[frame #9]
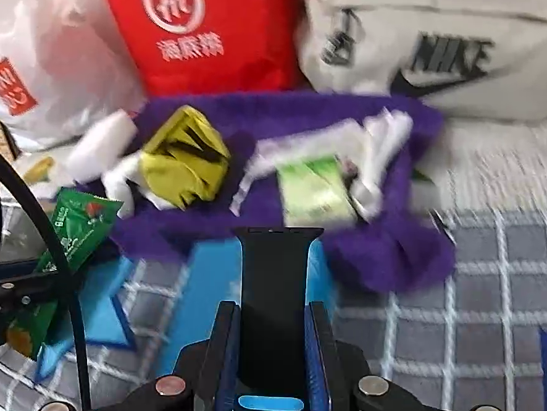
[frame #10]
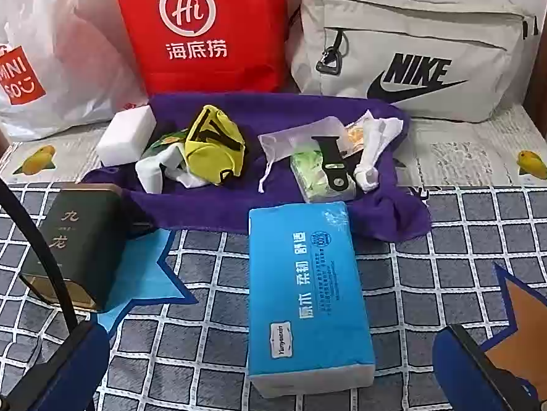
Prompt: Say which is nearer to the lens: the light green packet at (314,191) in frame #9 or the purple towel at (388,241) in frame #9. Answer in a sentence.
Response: The nearer one is the purple towel.

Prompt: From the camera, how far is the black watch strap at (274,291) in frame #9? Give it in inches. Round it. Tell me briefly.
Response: Maybe 5 inches.

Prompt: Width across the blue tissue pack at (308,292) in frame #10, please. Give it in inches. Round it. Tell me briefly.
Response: Looks like 3 inches.

